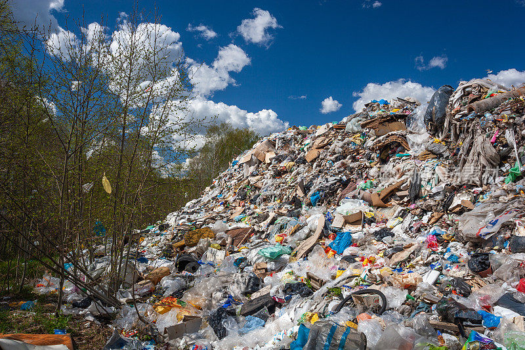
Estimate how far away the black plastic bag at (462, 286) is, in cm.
348.8
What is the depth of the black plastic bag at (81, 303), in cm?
464.1
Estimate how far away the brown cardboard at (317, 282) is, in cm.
444.5
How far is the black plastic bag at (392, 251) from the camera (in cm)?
491.8
